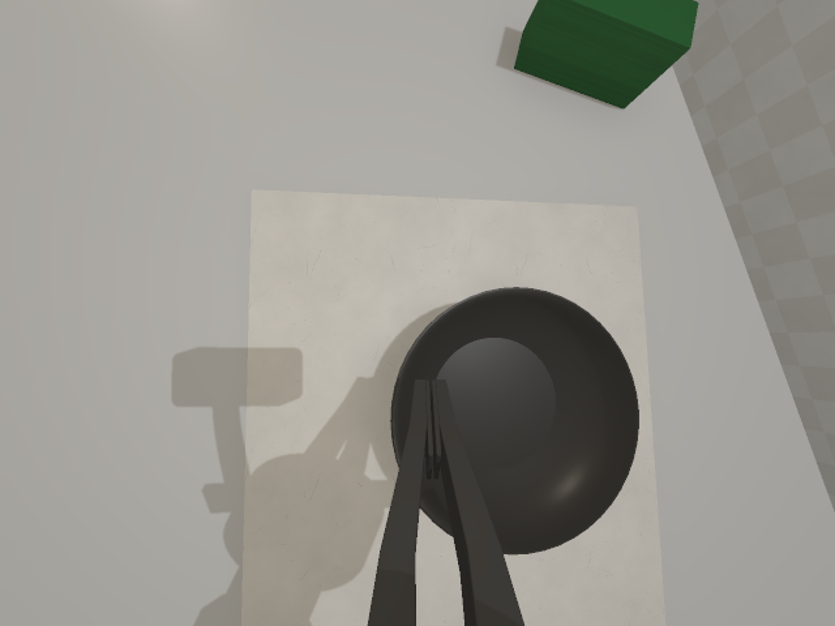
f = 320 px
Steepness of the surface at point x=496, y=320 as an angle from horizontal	35°
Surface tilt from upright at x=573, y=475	41°
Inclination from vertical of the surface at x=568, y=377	58°
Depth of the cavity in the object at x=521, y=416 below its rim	4.2 cm
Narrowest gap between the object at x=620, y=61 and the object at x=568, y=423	18.4 cm
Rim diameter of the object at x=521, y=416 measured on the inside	15.4 cm
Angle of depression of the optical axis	81°
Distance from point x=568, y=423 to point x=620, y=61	26.7 cm
